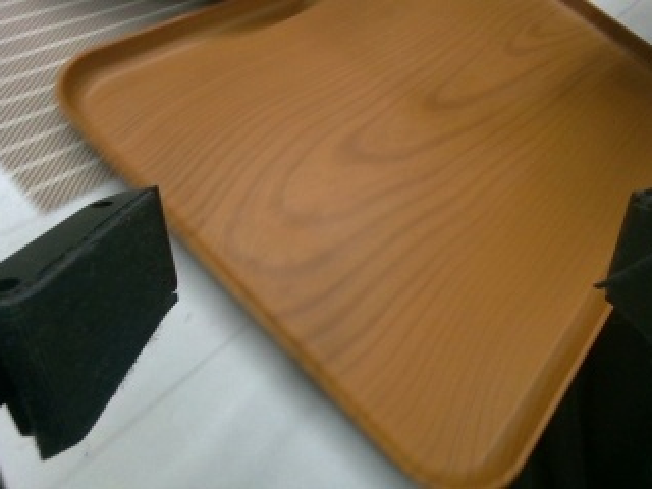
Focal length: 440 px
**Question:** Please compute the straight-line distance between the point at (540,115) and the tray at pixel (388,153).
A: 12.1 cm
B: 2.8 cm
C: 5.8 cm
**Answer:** A: 12.1 cm

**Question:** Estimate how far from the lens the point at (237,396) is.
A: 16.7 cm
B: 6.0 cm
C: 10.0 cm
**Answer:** A: 16.7 cm

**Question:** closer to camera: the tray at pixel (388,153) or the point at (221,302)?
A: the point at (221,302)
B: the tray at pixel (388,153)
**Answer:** A: the point at (221,302)

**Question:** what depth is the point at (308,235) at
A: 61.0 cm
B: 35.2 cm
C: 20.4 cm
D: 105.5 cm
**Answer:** C: 20.4 cm

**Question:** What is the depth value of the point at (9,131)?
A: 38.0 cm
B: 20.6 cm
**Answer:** B: 20.6 cm

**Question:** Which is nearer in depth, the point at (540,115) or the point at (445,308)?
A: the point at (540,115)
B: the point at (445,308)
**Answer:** B: the point at (445,308)

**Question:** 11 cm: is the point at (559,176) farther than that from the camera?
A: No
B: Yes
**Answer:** B: Yes

